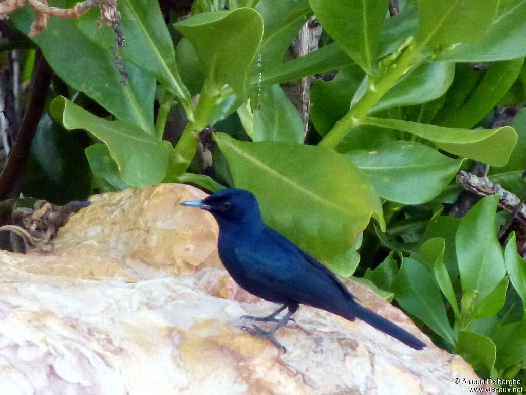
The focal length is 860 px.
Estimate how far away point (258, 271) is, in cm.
52.7
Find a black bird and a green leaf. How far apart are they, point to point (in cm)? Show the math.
Black bird: at (282, 268), depth ≈ 53.3 cm
Green leaf: at (304, 193), depth ≈ 53.6 cm
Difference across the image ≈ 4.9 cm
Depth difference = 53.6 - 53.3 = 0.3 cm
Straight-line distance = √(difference across the image² + depth difference²) = √(4.9² + 0.3²) = 4.9 cm
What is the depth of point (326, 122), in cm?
66.1
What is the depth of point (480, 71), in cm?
66.4
